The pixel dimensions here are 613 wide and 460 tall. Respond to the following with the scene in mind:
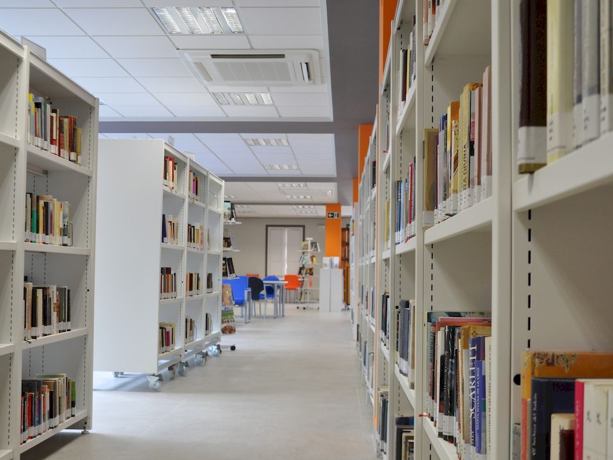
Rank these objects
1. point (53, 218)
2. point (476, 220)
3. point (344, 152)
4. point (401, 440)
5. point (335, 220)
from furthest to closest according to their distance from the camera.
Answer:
point (335, 220), point (344, 152), point (53, 218), point (401, 440), point (476, 220)

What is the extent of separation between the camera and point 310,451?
10.7 feet

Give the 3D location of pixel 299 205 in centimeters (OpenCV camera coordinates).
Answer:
(-21, -76, 1894)

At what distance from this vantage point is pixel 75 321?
365cm

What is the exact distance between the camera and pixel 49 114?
3309mm

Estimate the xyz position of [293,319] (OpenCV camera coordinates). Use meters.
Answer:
(-0.27, 1.84, 12.14)

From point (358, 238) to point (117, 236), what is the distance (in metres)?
4.55

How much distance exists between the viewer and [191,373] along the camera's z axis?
5795 millimetres

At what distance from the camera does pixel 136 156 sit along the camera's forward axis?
5.02 meters

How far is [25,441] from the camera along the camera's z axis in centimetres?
294

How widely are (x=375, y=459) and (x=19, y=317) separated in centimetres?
194

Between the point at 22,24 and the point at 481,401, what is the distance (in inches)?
220

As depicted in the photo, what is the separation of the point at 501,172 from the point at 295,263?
20969 millimetres

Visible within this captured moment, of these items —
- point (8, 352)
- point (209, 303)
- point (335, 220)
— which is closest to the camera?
point (8, 352)

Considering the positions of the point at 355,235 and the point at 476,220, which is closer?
the point at 476,220

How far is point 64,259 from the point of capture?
12.0 ft

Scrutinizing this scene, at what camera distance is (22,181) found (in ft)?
9.42

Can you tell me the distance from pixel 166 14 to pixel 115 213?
1.73 meters

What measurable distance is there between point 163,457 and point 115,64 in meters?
4.47

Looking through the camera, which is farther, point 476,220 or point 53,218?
point 53,218

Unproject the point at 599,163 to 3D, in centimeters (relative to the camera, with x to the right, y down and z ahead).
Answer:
(29, -6, 58)

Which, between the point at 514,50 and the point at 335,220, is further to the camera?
the point at 335,220

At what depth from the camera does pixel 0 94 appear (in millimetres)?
2884
